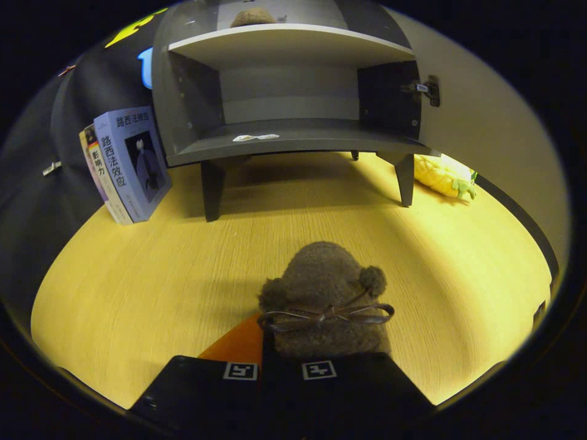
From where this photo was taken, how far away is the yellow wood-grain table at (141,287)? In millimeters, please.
203

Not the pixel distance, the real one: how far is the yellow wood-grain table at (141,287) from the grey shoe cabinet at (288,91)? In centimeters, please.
58.2

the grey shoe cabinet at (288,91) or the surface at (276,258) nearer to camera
surface at (276,258)

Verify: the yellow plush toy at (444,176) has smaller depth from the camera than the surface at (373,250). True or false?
False.

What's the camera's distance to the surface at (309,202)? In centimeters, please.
36.0

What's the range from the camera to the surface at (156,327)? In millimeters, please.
157

